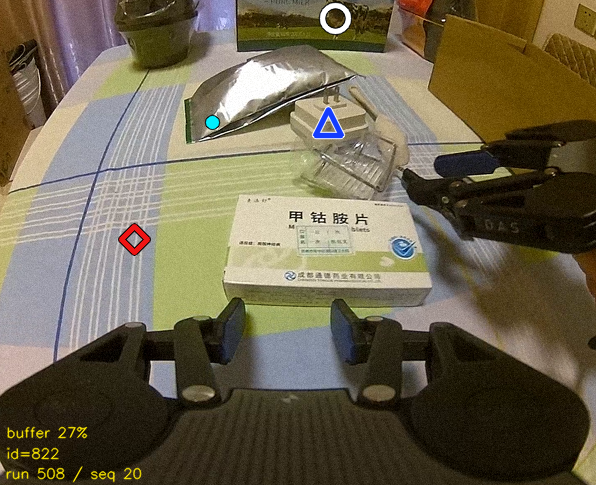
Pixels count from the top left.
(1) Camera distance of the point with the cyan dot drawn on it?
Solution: The camera sees the point with the cyan dot drawn on it at a depth of 26.9 cm.
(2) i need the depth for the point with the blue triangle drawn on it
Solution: Relative to the camera, the point with the blue triangle drawn on it sits at a depth of 25.1 cm.
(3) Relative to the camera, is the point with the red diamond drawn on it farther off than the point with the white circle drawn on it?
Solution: no
